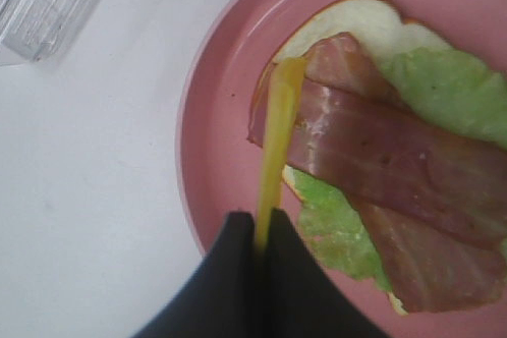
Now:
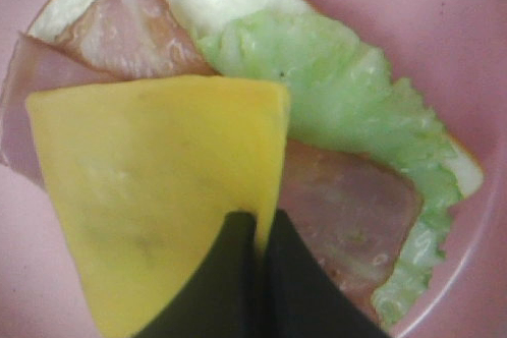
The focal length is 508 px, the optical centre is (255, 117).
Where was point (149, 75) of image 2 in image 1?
[346, 85]
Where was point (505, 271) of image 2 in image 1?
out of view
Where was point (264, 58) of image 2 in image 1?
[421, 77]
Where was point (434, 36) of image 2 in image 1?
out of view
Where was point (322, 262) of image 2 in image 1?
[463, 217]
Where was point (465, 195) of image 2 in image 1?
out of view
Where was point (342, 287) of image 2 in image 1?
[478, 236]
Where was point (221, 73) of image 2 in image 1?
[393, 86]
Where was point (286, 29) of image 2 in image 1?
[437, 58]
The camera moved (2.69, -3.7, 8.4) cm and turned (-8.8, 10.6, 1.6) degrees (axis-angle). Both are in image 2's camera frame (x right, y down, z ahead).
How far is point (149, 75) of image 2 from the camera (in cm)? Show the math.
Same point in image 1: (346, 85)
Lens distortion: small
With the camera's turn undone = (346, 85) rotated by (8.8, -10.6, -1.6) degrees = (250, 5)
Disparity in x = 250 − 149 = 101 px
Pixels from centre = 250 − 255 = -5 px
Depth = (focal length × move right − pixels from centre × move ahead) / disparity = (508 × 2.69 − (-5) × 8.4) / 101 = (1366.52 − (-42)) / 101 = 1408.52 / 101 = 13.9 cm
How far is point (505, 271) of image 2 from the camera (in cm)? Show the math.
Same point in image 1: out of view, so can't triangulate
Depth by eye ≈ 16.3 cm
